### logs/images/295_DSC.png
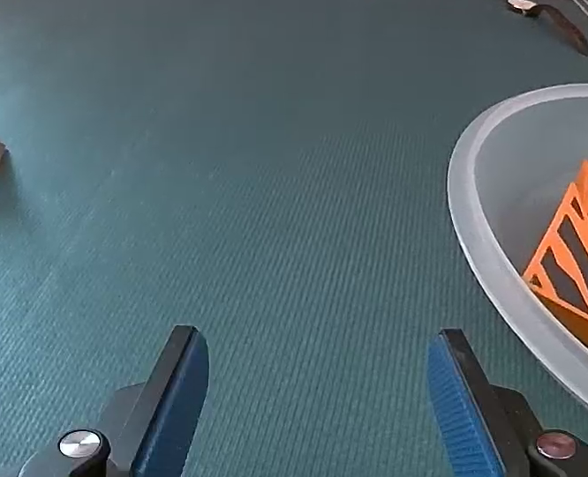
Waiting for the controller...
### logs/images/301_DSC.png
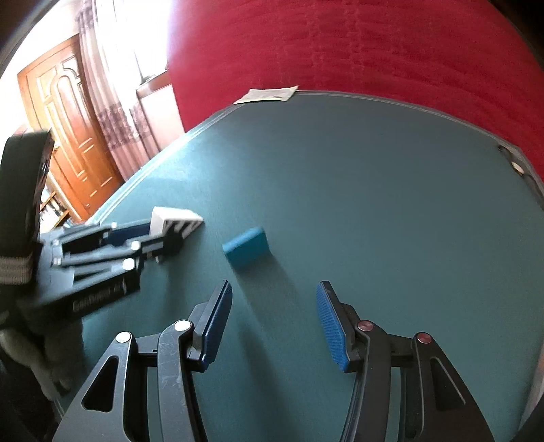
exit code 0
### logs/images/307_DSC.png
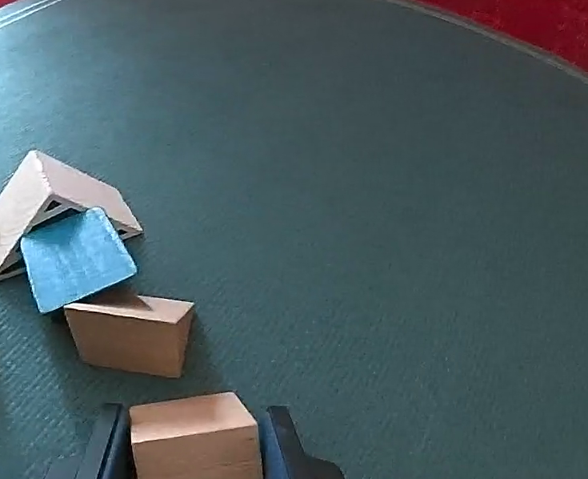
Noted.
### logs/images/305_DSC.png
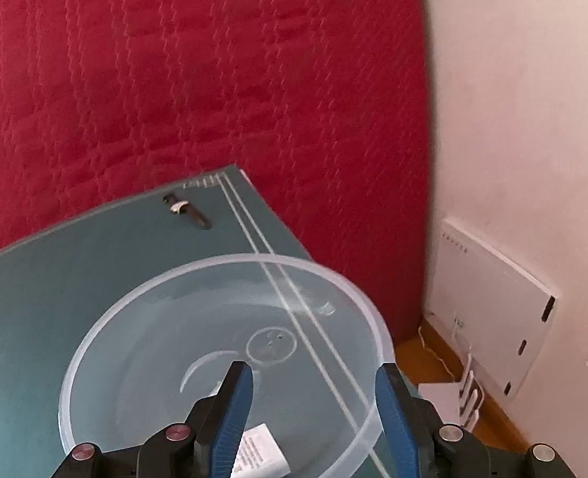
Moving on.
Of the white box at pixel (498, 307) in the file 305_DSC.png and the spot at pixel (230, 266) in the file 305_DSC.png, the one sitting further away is the white box at pixel (498, 307) in the file 305_DSC.png.
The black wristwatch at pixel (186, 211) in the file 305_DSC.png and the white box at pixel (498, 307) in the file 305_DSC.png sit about 70.7 cm from each other.
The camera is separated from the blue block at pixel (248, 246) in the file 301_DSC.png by 13.8 cm.
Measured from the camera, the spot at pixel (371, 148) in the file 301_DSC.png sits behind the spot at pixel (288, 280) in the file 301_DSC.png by 8.9 cm.
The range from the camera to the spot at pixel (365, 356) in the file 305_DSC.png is 19.7 cm.
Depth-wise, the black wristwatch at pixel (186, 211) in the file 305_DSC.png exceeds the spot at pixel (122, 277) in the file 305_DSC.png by 12.9 cm.
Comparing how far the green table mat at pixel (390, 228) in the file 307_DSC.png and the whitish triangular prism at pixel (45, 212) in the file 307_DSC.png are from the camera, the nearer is the whitish triangular prism.
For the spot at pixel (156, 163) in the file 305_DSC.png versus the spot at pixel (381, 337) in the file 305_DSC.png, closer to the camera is the spot at pixel (381, 337) in the file 305_DSC.png.
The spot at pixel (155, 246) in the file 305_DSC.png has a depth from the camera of 40.4 cm.
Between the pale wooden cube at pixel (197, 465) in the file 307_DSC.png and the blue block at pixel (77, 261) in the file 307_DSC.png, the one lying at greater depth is the blue block.
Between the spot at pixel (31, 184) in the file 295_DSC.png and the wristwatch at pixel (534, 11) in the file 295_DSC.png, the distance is 43.5 cm.
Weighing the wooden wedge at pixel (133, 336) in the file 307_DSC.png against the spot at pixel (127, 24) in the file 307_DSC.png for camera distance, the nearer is the wooden wedge at pixel (133, 336) in the file 307_DSC.png.
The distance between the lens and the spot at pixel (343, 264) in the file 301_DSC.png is 13.7 cm.
